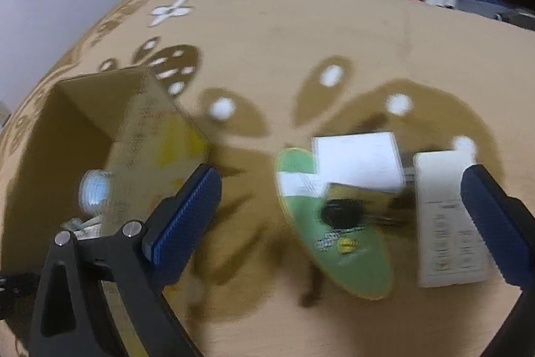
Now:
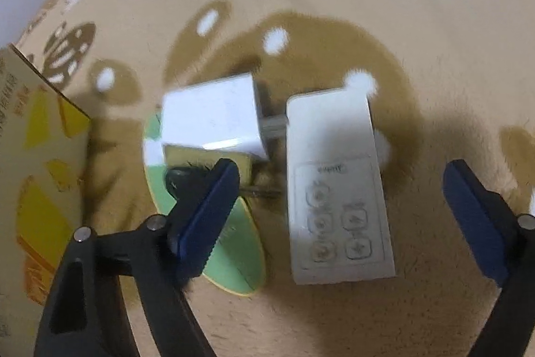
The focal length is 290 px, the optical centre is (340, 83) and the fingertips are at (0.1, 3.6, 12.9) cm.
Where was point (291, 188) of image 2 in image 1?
[419, 219]
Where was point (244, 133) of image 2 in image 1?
[389, 178]
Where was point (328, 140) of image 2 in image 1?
[448, 186]
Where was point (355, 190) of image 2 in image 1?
[466, 221]
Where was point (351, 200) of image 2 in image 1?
[463, 228]
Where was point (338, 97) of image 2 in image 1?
[452, 156]
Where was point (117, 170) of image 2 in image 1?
[243, 194]
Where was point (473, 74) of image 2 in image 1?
out of view
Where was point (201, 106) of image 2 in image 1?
[352, 153]
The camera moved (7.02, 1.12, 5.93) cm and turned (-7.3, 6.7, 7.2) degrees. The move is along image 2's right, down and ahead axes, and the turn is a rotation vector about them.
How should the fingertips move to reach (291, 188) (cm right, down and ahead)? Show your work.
Same point in image 1: (419, 219)
Lens distortion: too large to triangulate
Depth by eye ~ 14.1 cm
Right of the camera ~ -2.5 cm
Down from the camera ~ 5.4 cm
From the fingertips = (right, down, depth) - fingertips = (-2.5, 5.4, 14.1) - (0.1, 3.6, 12.9) = (-2.6, 1.8, 1.2) cm
If I closed now, would that point be between the fingertips? no
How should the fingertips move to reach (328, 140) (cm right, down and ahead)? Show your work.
Same point in image 1: (448, 186)
Lens distortion: too large to triangulate
Depth by eye ~ 15.4 cm
Right of the camera = (x - centre x) * depth / focal length = (328 - 340) * 15.4 / 290 = -0.6 cm
Down from the camera = (y - centre y) * depth / focal length = (140 - 83) * 15.4 / 290 = 3.0 cm
From the fingertips = (right, down, depth) - fingertips = (-0.6, 3.0, 15.4) - (0.1, 3.6, 12.9) = (-0.7, -0.6, 2.5) cm
If I closed now, would that point be between the fingertips? no
